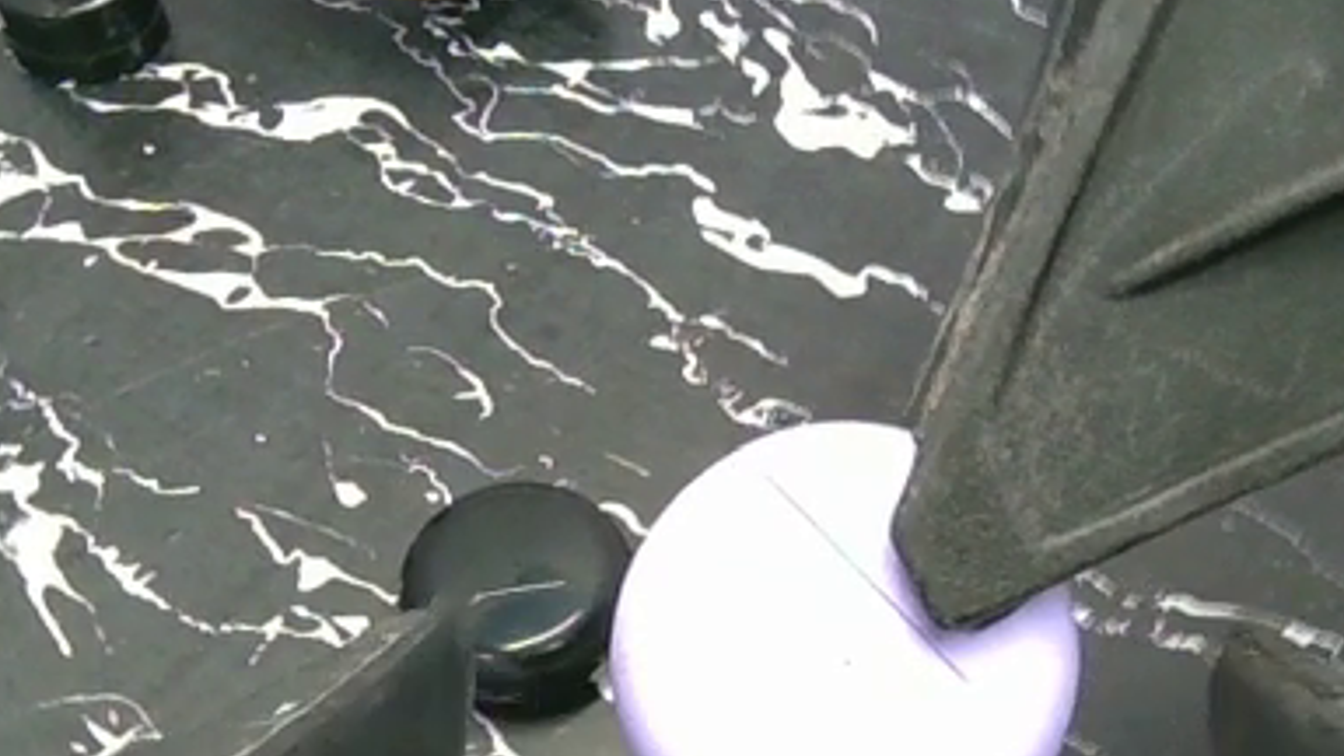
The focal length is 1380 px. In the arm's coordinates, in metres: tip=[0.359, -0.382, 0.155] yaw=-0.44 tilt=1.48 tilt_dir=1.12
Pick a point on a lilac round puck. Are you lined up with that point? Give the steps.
Lilac round puck: pixel (845, 747)
Where the gripper would land, going straight down: (829, 659)
Gap right in the picture: about 0.001 m
Gap up in the picture: about -0.014 m
Picture right, in the arm's axes = (cos(yaw), sin(yaw)) = (cos(-0.44), sin(-0.44)) = (0.905, -0.426)
Picture up, in the arm's axes = (-sin(yaw), cos(yaw)) = (0.426, 0.905)
Move = gap right * picture right + gap up * picture up = 0.001 * (0.905, -0.426) + (-0.014) * (0.426, 0.905) = (-0.005, -0.013) m
Target = tip + move = (0.359, -0.382) + (-0.005, -0.013) = (0.354, -0.395) m
Distance to move = sqrt((-0.005)^2 + (-0.013)^2) = 0.014 m
Lined up (within 0.02 m)? 0.014 < 0.02, so yes
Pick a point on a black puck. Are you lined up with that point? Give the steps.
Black puck: pixel (516, 561)
Where the gripper would land, going straight down: (829, 659)
Gap right in the picture: about -0.051 m
Gap up in the picture: about 0.078 m
Picture right, in the arm's axes = (cos(yaw), sin(yaw)) = (cos(-0.44), sin(-0.44)) = (0.905, -0.426)
Picture up, in the arm's axes = (-sin(yaw), cos(yaw)) = (0.426, 0.905)
Move = gap right * picture right + gap up * picture up = -0.051 * (0.905, -0.426) + 0.078 * (0.426, 0.905) = (-0.013, 0.092) m
Target = tip + move = (0.359, -0.382) + (-0.013, 0.092) = (0.346, -0.290) m
Distance to move = sqrt((-0.013)^2 + 0.092^2) = 0.093 m
Lined up (within 0.02 m)? 0.093 >= 0.02, so no
